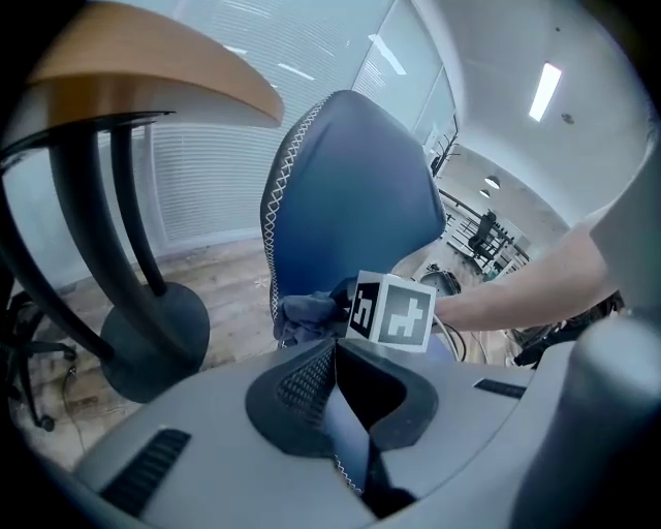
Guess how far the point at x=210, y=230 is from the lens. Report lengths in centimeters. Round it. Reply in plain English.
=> Measured from the camera, the point at x=210, y=230 is 83 cm away.
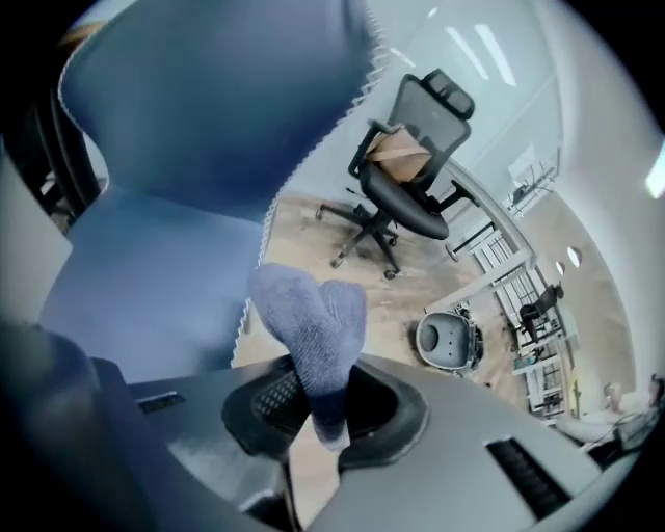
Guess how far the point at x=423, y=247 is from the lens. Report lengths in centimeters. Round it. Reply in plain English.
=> Measured from the camera, the point at x=423, y=247 is 143 cm away.
